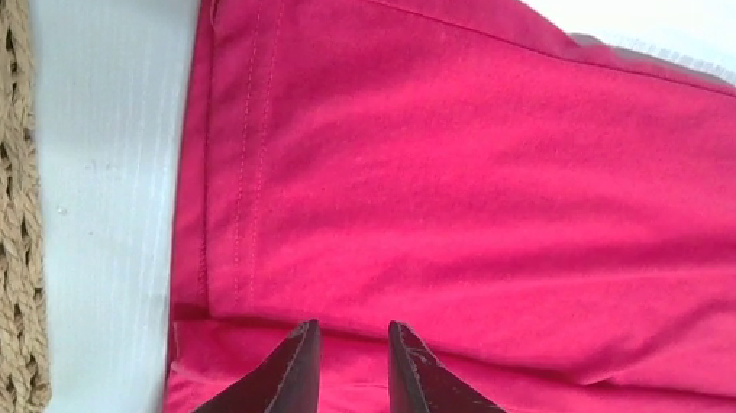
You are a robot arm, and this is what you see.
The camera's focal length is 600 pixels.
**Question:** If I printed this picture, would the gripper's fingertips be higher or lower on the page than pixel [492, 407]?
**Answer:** Higher

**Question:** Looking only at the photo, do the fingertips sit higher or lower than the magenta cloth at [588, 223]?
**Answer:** Lower

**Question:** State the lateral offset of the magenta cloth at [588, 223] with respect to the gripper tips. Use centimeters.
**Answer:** Right 9.5 centimeters

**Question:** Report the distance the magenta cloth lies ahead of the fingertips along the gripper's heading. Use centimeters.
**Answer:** 8.5 centimeters

